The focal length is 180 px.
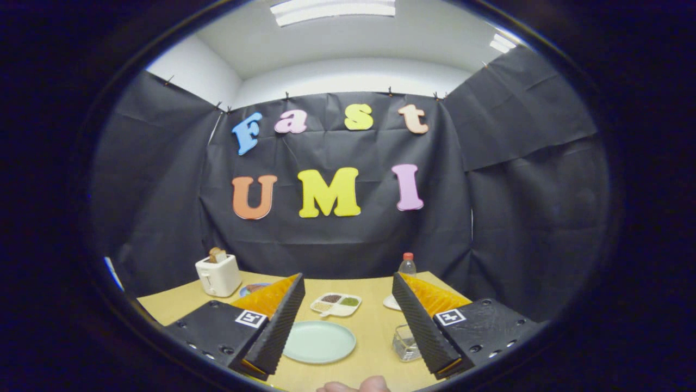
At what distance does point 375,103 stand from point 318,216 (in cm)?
100.4

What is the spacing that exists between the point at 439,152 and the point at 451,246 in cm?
70.7

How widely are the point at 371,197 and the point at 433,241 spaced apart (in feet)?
1.623

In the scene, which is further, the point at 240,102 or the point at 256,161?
the point at 240,102

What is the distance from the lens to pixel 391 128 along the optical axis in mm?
1072

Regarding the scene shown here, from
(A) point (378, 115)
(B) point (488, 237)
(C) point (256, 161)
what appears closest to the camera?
(B) point (488, 237)

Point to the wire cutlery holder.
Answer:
[405,343]

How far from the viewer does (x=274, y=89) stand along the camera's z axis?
1139mm

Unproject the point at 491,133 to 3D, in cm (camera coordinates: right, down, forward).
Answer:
(81.3, -44.8, 70.6)

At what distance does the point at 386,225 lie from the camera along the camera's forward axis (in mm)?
978

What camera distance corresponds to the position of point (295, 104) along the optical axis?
42.21 inches

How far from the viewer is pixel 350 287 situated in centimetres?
70.1

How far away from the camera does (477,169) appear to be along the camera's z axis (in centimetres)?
87.7

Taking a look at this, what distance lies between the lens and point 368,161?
104.3cm

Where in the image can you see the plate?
(318,341)

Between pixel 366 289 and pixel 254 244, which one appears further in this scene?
pixel 254 244

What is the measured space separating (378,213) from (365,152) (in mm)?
431

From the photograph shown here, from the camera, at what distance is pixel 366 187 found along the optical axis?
102.0 cm

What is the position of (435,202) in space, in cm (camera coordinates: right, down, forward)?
(50.9, 1.5, 100.2)
